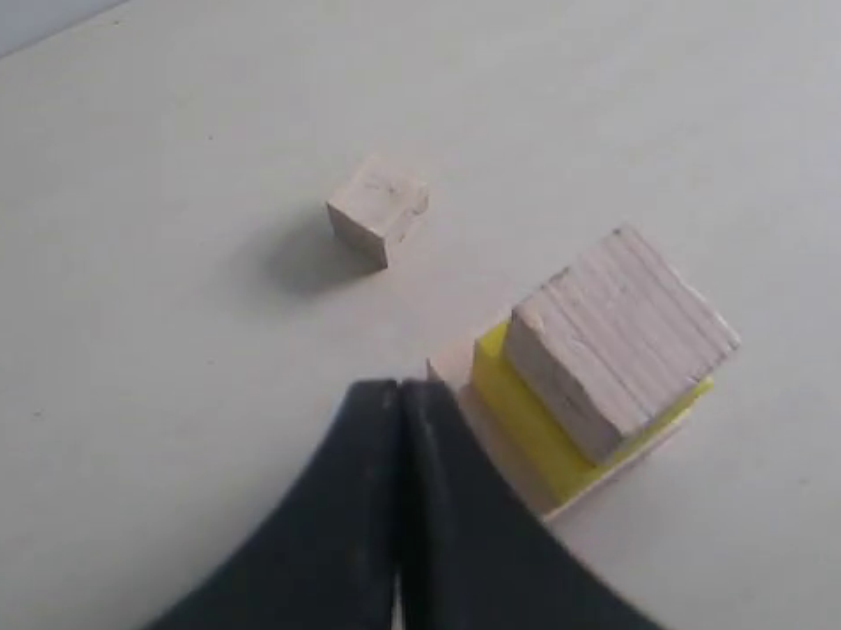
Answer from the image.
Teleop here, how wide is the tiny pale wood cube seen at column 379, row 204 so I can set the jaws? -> 0.044 meters
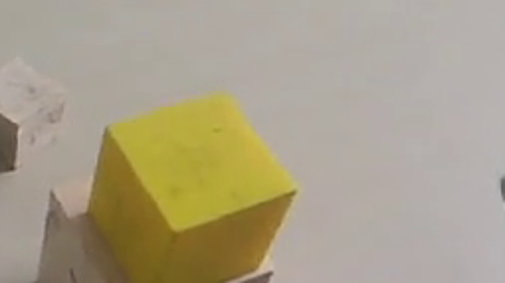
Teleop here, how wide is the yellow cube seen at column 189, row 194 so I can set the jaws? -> 0.082 meters
